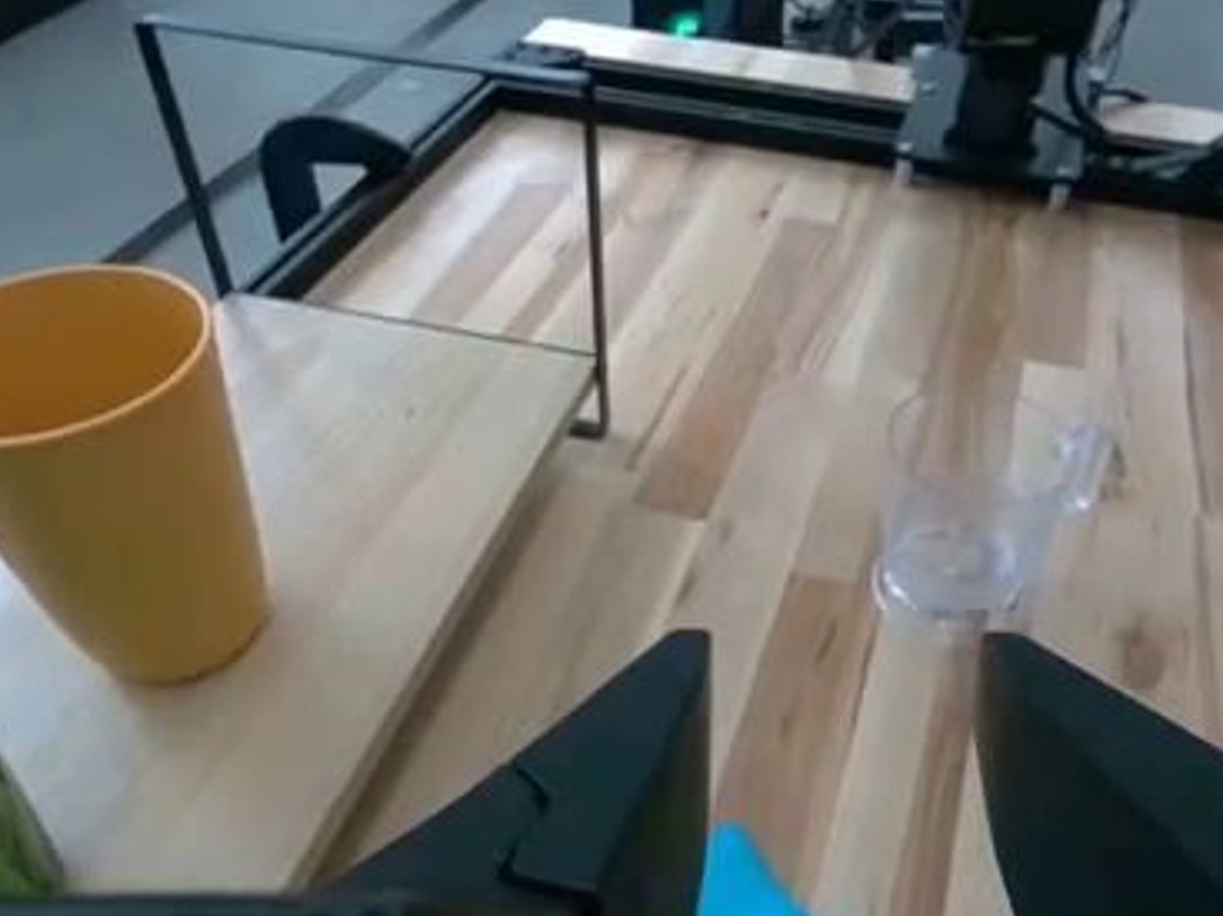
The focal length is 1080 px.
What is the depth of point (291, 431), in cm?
47.1
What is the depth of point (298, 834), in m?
0.337
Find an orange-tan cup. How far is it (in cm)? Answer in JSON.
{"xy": [48, 388], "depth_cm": 33.6}
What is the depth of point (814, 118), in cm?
82.1
